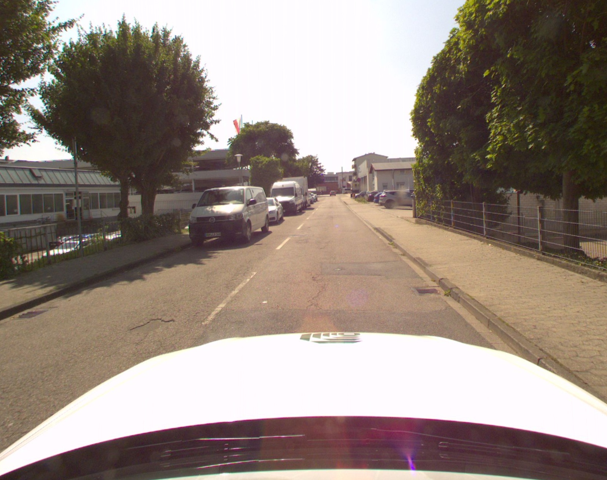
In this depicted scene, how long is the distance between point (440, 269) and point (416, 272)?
1.54 ft

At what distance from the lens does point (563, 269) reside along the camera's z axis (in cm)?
588

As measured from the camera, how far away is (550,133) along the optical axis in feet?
19.5

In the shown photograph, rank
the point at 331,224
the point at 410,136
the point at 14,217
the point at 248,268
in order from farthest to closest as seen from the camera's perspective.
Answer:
the point at 14,217 > the point at 331,224 > the point at 410,136 > the point at 248,268

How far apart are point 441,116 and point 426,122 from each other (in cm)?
131

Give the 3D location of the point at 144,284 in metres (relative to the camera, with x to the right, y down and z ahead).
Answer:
(-2.94, 0.78, 7.20)

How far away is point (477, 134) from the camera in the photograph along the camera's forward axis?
1032 centimetres

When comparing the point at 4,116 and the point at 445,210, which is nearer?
the point at 4,116

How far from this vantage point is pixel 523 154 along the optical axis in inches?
299

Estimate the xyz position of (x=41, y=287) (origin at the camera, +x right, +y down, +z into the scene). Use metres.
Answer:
(-4.66, 0.80, 7.03)

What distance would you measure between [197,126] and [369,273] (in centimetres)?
990

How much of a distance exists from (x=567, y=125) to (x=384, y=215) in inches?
680

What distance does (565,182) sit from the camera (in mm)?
6768

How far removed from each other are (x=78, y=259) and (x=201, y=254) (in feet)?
9.97

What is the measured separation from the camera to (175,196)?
2264 inches

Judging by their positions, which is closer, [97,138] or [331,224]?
[97,138]

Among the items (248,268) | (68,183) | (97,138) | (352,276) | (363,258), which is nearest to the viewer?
(352,276)

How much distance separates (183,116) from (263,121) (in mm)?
40185

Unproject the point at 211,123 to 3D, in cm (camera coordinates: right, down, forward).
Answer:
(-377, -480, 1499)

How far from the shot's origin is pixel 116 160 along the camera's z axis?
1210 centimetres

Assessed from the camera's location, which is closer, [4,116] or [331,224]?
[4,116]

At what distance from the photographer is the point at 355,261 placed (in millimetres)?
8390

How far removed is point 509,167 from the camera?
8193 millimetres
